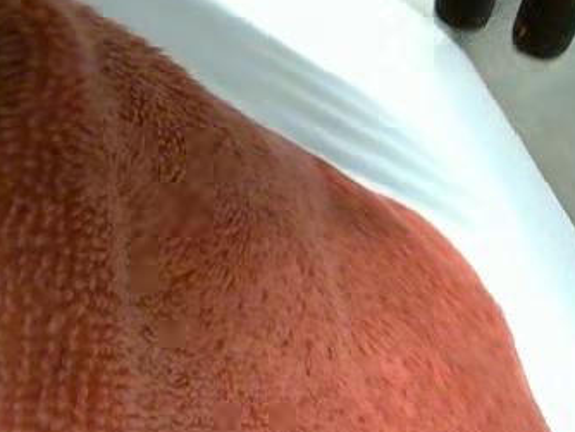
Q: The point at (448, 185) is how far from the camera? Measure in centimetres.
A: 48 centimetres
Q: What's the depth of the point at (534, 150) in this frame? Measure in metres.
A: 0.77 metres
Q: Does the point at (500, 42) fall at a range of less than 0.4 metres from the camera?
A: no
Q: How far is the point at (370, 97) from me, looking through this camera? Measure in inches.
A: 18 inches
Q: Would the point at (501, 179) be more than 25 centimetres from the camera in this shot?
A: yes
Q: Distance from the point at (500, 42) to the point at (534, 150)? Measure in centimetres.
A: 16 centimetres
